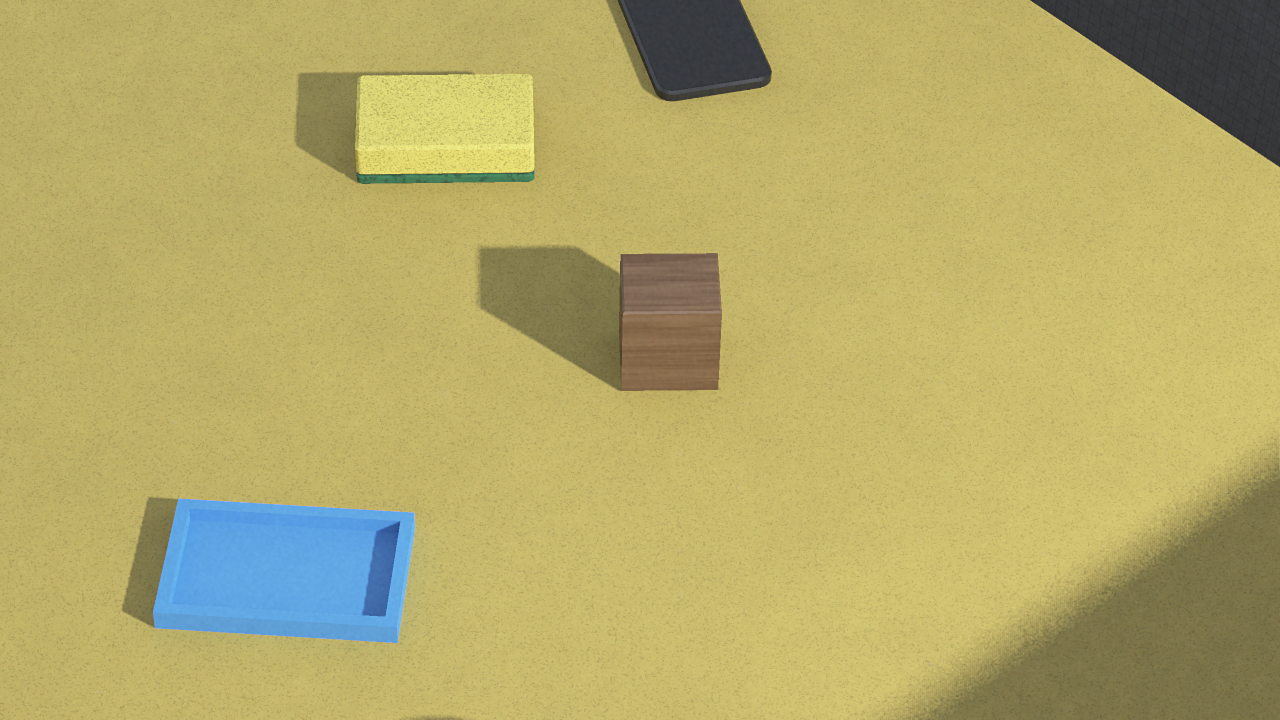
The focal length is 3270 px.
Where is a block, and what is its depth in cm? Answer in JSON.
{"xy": [669, 321], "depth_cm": 166.8}
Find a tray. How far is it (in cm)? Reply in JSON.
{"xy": [285, 570], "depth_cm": 160.7}
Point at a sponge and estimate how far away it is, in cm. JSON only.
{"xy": [444, 128], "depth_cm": 180.9}
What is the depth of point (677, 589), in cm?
160.7
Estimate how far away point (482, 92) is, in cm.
183.1
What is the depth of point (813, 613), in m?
1.598
